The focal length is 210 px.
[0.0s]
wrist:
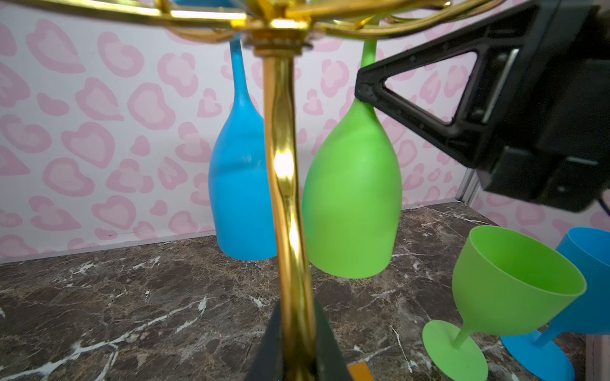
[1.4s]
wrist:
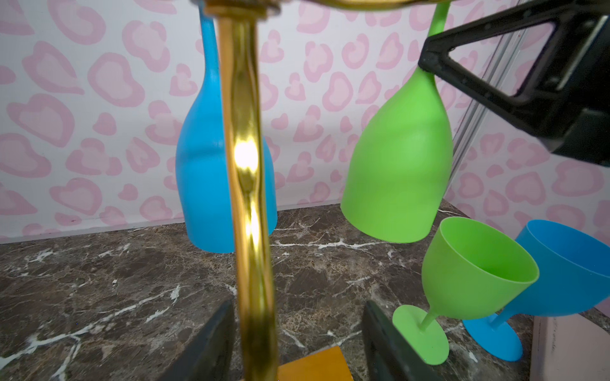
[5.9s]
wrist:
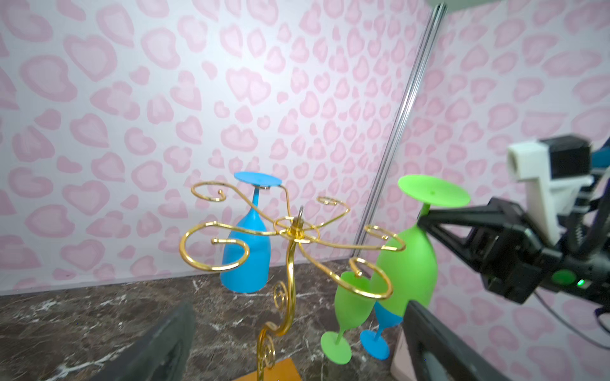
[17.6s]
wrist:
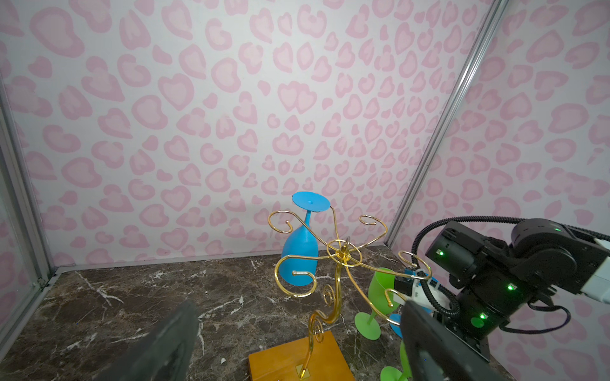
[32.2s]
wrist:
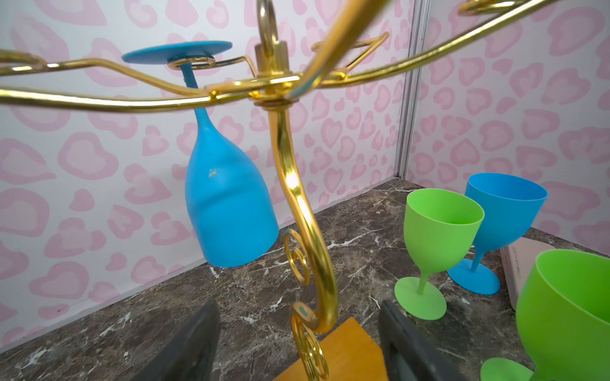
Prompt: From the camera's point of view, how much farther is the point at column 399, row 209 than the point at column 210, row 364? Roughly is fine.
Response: About 19 inches.

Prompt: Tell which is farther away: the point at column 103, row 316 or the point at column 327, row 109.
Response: The point at column 327, row 109, I'd say.

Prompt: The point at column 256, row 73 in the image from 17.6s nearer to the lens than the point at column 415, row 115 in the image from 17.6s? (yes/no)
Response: yes

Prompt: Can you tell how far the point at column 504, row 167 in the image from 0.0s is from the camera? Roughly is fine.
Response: 3 inches.

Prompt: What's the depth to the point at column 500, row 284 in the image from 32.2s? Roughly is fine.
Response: Its depth is about 14 inches.

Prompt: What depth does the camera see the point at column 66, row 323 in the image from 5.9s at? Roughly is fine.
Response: Approximately 16 inches.

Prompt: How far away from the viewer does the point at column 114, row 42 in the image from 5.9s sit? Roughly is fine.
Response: 16 inches, roughly.

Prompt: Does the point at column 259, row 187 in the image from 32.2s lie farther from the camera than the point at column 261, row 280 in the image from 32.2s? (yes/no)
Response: no

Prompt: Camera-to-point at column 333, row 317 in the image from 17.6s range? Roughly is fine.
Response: I'd estimate 14 inches.

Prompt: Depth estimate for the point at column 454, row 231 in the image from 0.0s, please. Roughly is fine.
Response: That's 20 inches.

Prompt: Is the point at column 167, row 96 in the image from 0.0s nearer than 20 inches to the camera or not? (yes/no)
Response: yes

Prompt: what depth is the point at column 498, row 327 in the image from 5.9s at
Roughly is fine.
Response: Looks like 23 inches.

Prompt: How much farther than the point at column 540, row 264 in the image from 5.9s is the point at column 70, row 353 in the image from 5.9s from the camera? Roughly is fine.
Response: Estimated 6 inches.

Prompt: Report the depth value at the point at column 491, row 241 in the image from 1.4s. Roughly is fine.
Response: 10 inches, roughly.

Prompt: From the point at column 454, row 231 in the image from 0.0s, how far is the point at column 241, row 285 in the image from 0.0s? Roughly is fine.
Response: About 19 inches, straight-line.

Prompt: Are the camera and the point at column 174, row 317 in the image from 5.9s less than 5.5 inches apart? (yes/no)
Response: yes

